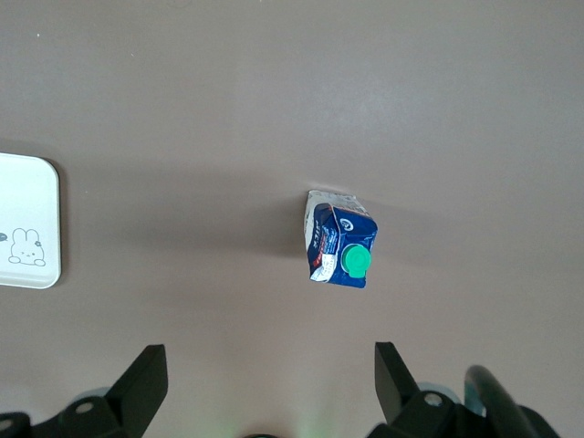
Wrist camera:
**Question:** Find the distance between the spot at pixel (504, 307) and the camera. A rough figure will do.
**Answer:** about 62 cm

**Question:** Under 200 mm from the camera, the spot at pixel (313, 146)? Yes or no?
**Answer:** no

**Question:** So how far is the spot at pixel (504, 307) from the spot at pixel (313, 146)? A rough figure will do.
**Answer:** about 44 cm

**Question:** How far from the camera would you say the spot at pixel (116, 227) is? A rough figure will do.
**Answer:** about 58 cm

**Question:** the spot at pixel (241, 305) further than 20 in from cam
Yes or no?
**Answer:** yes

